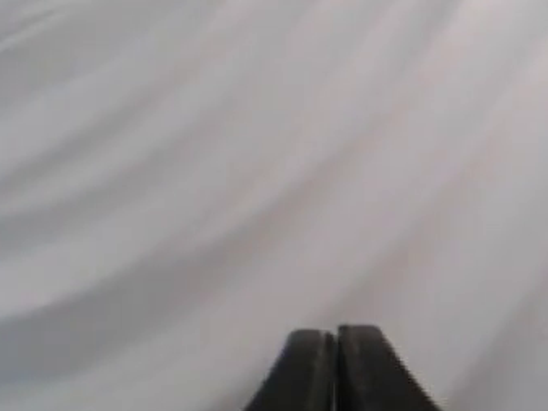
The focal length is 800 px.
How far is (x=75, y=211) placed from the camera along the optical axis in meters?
1.101

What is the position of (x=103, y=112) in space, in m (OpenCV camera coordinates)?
(-0.226, -0.124, 1.086)

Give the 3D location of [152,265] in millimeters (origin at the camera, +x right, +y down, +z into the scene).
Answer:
(-165, 82, 1100)

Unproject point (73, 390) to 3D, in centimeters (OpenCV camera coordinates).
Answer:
(-27.7, 25.8, 113.9)

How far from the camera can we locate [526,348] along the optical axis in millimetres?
1074

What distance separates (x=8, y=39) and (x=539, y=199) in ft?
2.405

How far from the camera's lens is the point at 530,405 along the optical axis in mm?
1087

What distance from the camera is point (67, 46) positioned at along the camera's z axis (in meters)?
1.083

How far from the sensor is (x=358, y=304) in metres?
1.083

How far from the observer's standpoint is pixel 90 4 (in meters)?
1.077

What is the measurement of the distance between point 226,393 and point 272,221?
0.249m

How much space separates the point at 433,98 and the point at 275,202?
251 millimetres

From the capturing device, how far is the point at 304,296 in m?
1.087

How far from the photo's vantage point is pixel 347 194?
3.498 ft

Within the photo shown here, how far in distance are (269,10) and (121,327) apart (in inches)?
18.70

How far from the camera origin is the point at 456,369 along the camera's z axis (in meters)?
1.077

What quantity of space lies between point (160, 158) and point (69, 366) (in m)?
0.319

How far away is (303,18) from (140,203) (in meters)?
0.330
